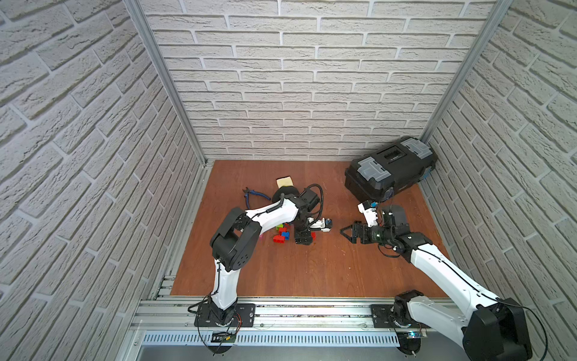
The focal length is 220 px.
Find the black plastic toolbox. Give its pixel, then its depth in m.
(373, 177), 0.925 m
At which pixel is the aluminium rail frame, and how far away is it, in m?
(276, 324), 0.744 m
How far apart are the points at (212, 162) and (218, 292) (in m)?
0.80
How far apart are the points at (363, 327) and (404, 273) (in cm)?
26.7
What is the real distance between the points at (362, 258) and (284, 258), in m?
0.32
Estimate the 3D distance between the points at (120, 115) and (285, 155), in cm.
74.7
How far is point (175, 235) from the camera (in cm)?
99.2
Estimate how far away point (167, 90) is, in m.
0.91
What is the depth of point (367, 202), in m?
0.76
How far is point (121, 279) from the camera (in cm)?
68.9
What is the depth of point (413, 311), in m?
0.63
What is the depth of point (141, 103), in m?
0.76
